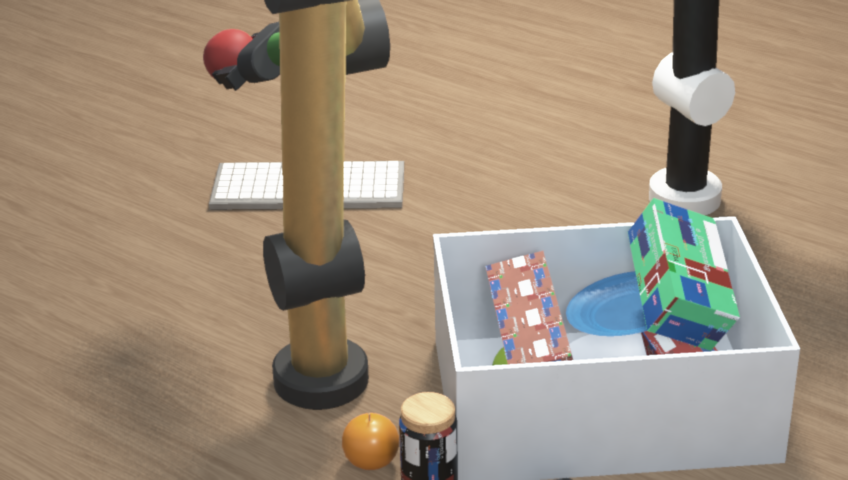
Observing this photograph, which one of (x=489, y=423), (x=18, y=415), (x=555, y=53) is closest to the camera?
(x=489, y=423)

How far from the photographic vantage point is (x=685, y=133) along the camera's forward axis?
234.9cm

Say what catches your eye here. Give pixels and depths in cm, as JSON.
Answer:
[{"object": "jar", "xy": [428, 438], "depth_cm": 179.5}]

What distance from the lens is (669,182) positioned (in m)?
2.408

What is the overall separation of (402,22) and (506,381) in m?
1.374

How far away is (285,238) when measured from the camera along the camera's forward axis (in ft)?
6.306

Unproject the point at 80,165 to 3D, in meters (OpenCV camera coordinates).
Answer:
(-0.564, -0.122, 2.581)

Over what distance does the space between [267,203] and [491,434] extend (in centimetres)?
73.2

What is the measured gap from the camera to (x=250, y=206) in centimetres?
244.4

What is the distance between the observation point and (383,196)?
8.012 feet

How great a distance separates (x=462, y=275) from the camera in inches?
81.89

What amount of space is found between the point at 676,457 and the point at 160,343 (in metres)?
0.722

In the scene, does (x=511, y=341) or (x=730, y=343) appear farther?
(x=730, y=343)

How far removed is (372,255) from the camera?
232.8cm

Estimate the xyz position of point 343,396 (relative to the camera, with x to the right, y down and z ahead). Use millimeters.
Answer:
(-103, 200, 2010)

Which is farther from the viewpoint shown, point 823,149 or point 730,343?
point 823,149

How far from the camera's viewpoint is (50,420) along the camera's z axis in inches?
79.02

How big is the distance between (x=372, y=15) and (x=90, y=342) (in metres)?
0.621
